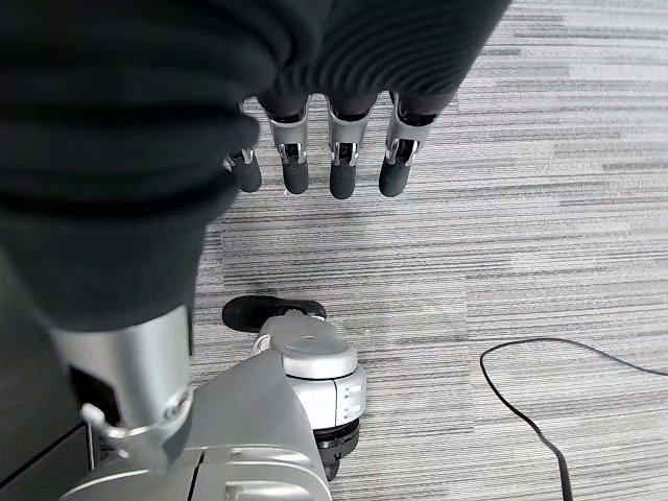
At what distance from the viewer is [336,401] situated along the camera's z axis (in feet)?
0.86

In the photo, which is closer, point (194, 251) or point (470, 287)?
point (194, 251)

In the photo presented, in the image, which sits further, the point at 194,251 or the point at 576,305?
the point at 576,305

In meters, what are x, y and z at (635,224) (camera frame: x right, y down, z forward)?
(0.583, -0.078, 0.596)

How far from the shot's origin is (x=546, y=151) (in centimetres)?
58.9

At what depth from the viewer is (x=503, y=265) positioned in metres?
0.59

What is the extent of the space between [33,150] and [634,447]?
0.91m

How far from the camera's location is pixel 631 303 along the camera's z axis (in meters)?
0.60

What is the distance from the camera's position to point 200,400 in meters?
0.18

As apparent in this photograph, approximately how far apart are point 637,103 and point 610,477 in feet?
2.26

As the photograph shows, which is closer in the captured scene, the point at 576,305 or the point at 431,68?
the point at 431,68

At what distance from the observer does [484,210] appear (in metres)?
0.59

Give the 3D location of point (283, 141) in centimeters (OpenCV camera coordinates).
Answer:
(-1.6, -6.0, 15.7)

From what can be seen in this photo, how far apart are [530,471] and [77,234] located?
781mm

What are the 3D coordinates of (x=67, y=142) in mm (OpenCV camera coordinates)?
(-34, -17, 45)

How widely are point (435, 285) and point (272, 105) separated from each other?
0.52 metres

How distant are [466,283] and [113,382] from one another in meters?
0.60

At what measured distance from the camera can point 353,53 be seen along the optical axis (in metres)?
0.07

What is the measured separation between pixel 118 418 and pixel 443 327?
58.3cm

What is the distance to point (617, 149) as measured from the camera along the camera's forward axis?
59.1 cm

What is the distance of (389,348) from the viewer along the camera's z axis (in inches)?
22.87
